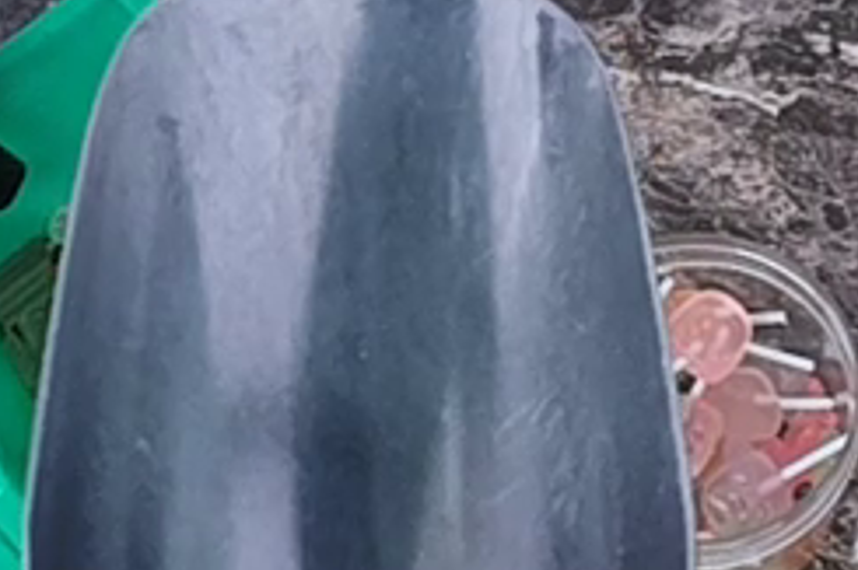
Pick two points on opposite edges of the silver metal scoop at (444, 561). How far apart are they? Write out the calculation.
True size ≈ 5.6 cm
Endpoints: (29, 561), (691, 561)
Apparent size = 691 - 29 = 662 px
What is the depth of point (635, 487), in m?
0.107
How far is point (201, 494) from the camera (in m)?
0.122
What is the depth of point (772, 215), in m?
0.353
